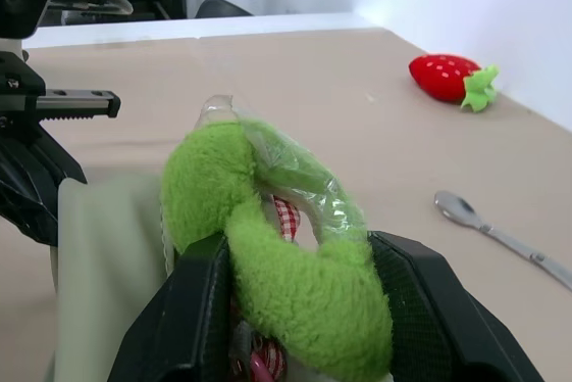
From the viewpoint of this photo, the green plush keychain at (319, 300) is 7 centimeters away.
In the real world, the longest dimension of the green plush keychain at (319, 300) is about 6 centimeters.
